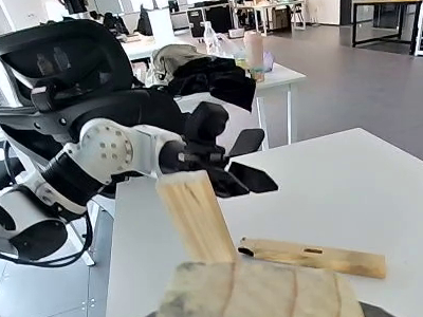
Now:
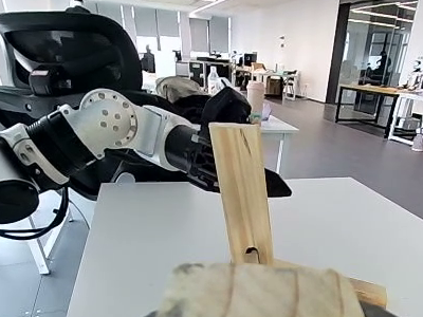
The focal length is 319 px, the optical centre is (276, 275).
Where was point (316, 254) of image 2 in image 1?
[321, 225]
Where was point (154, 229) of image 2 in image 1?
[170, 222]
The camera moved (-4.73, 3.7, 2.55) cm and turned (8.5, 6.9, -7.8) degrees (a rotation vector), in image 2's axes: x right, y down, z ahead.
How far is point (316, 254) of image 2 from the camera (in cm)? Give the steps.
Match in image 1: (321, 225)
Lens distortion: small
Without the rotation = (321, 225) rotated by (-8.5, -6.9, 7.8) degrees = (285, 277)
Parallax in x = 285 - 316 = -31 px
Pixels from centre = 285 - 276 = 9 px
Depth = (focal length * move right - pixels from centre * move ahead) / parallax = (319 * (-4.73) - 9 * 2.55) / (-31) = (-1508.87 - 22.95) / (-31) = -1531.82 / (-31) = 49.4 cm
